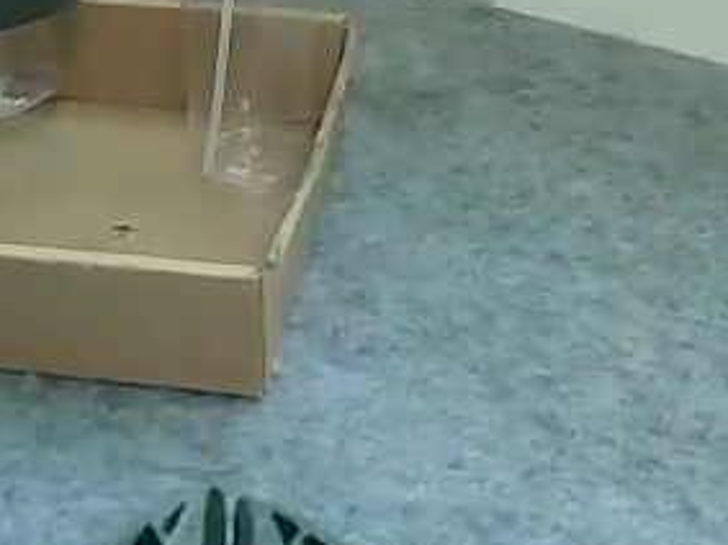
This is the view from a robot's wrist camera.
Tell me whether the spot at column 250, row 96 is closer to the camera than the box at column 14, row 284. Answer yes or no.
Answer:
No
